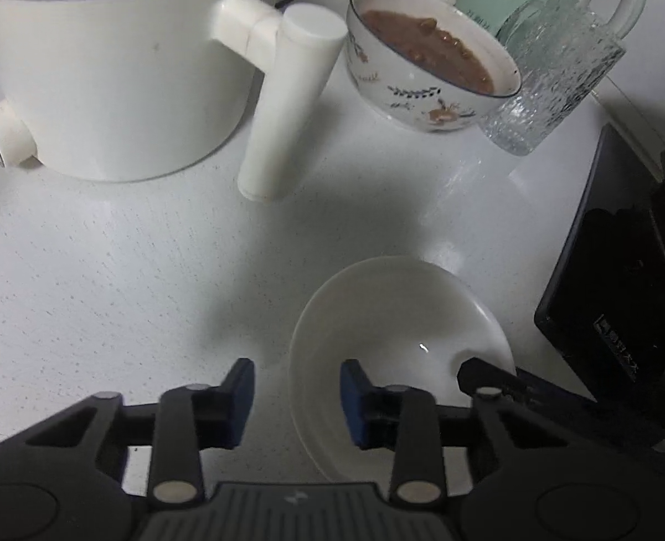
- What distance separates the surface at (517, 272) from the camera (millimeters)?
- 296 millimeters.
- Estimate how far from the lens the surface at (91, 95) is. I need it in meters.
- 0.153 meters.
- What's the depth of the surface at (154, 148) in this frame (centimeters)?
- 20.5 centimeters.
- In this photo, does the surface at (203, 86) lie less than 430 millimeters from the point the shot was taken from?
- Yes.
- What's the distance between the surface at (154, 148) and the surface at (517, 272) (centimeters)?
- 26.2 centimeters.
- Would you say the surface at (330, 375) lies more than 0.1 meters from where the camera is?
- Yes.
